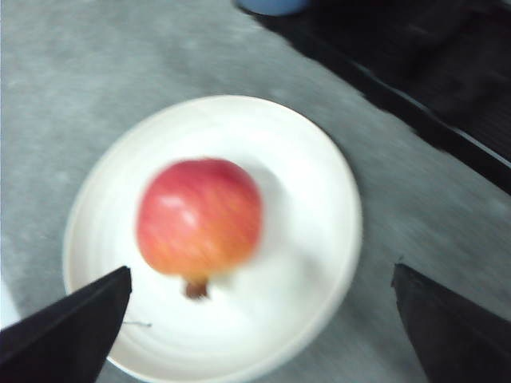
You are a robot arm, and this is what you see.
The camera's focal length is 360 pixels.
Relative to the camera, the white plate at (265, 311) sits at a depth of 23.4 cm.
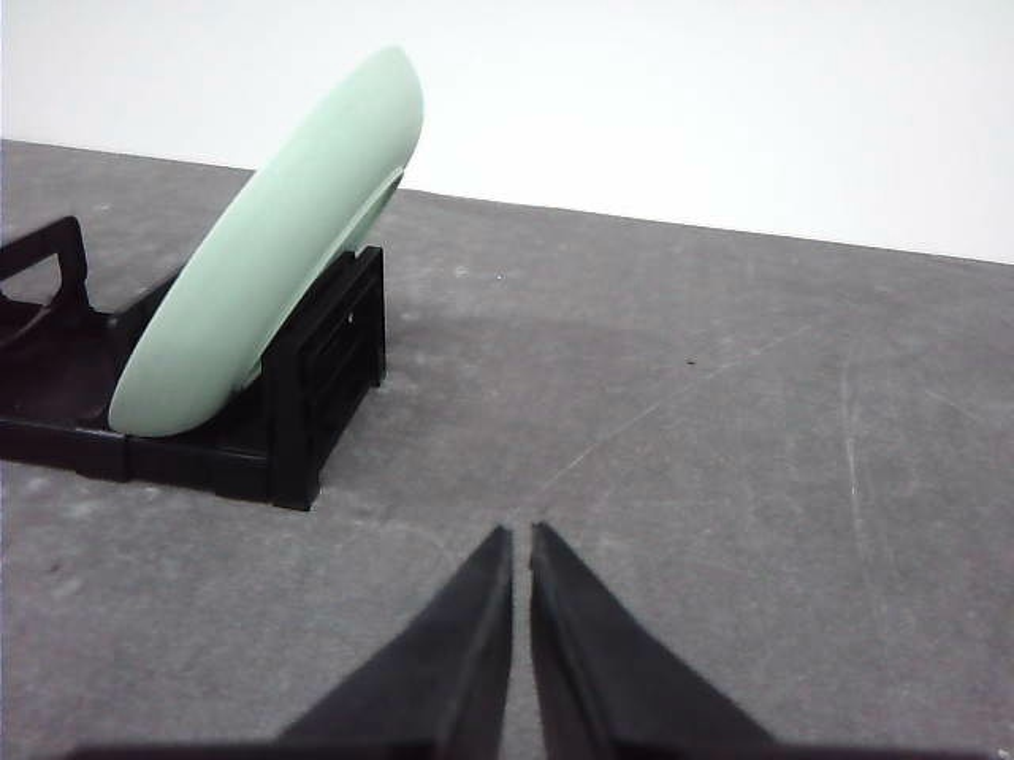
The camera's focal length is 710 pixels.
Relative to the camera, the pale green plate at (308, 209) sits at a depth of 23.6 cm.
